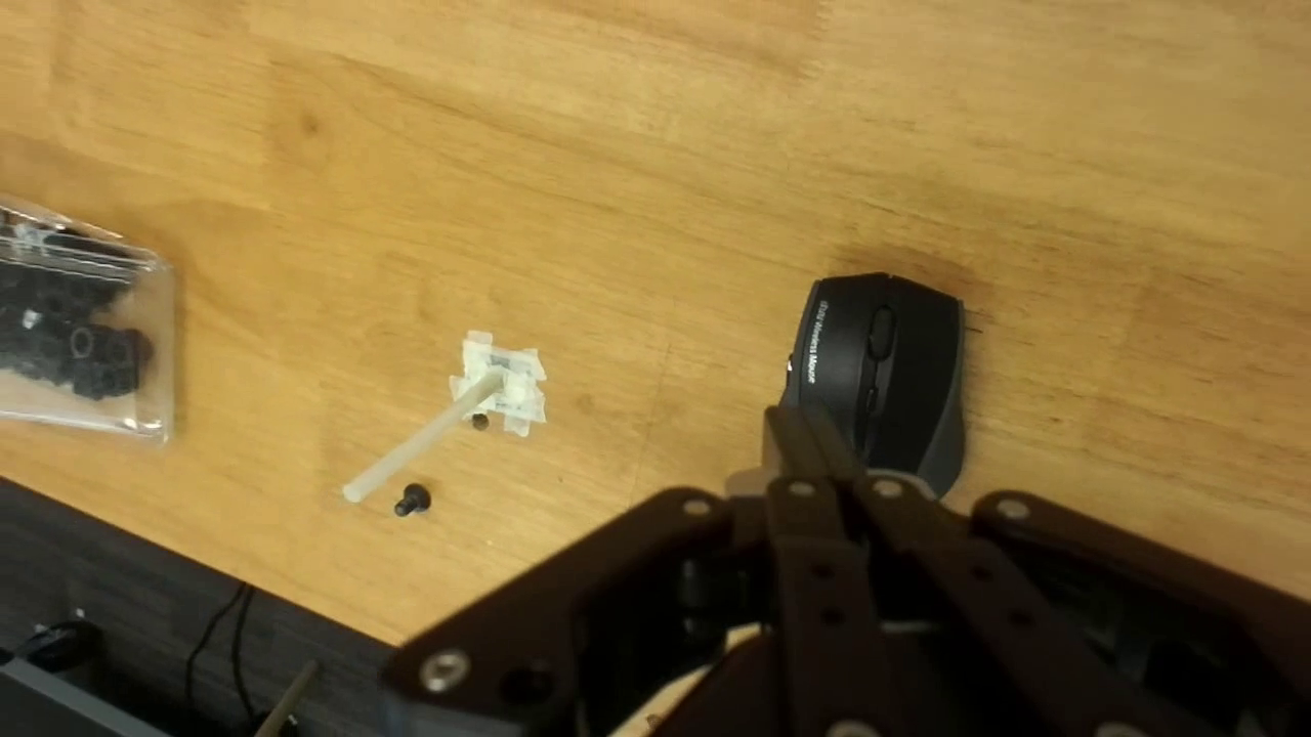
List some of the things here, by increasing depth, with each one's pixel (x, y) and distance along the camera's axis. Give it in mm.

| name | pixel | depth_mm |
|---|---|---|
| black wireless mouse | [882, 353] | 262 |
| white wooden stick | [355, 490] | 265 |
| black screw | [416, 497] | 380 |
| clear plastic container | [87, 312] | 405 |

